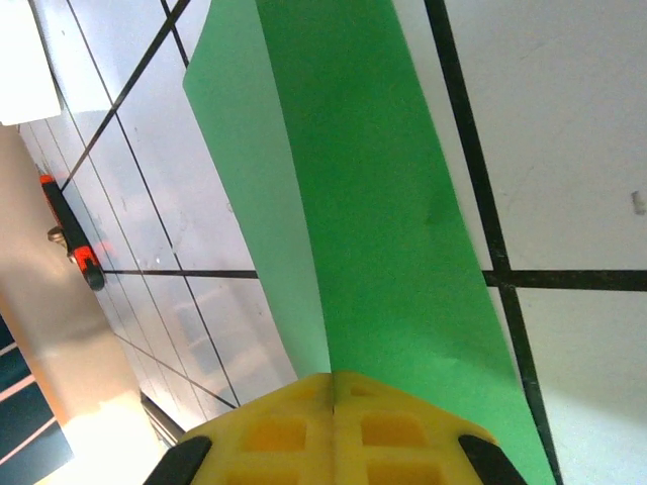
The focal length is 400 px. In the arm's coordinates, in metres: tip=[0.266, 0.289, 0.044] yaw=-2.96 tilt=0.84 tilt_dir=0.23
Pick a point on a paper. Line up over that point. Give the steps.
Paper: pixel (384, 202)
Where the gripper would land: (367, 367)
Gap right in the picture ≈ -0.006 m, ignoring height (the point only appears right of the landing spot because of the viewpoint)
Gap up in the picture ≈ 0.040 m
Picture right, in the arm's axes = (cos(yaw), sin(yaw)) = (cos(-2.96), sin(-2.96)) = (-0.984, -0.181)
Picture up, in the arm's axes = (-sin(yaw), cos(yaw)) = (0.181, -0.984)
Move = gap right × picture right + gap up × picture up = -0.006 × (-0.984, -0.181) + 0.040 × (0.181, -0.984) = (0.013, -0.038) m
New position = tip + move = (0.266, 0.289) + (0.013, -0.038) = (0.279, 0.251) m
Distance to move = √(0.013² + (-0.038)²) = 0.040 m
Lined up already (within 0.02 m)? 0.040 ≥ 0.02, so no
